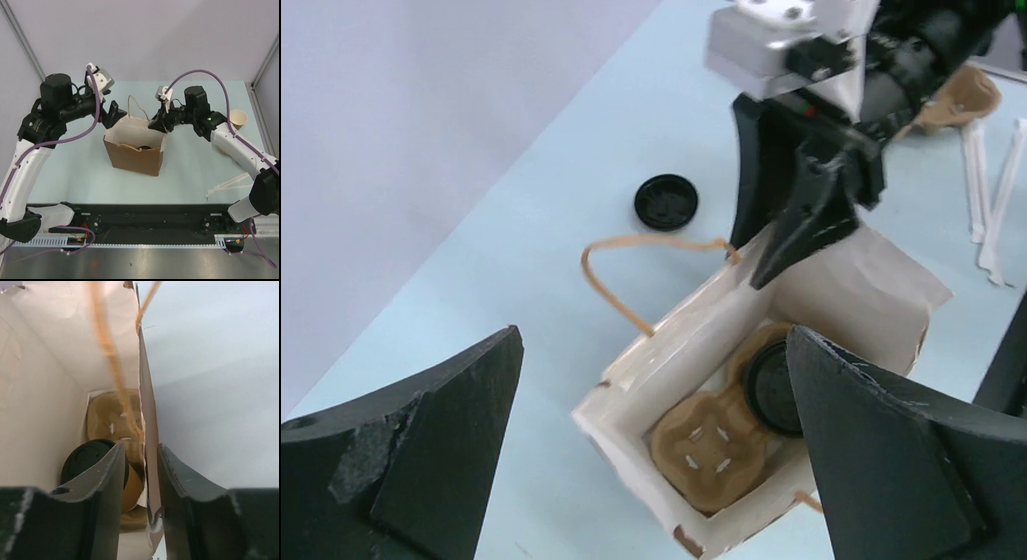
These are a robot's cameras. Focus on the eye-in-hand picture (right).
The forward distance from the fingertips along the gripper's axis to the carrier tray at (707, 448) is 10 cm.
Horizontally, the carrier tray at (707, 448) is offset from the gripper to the right.
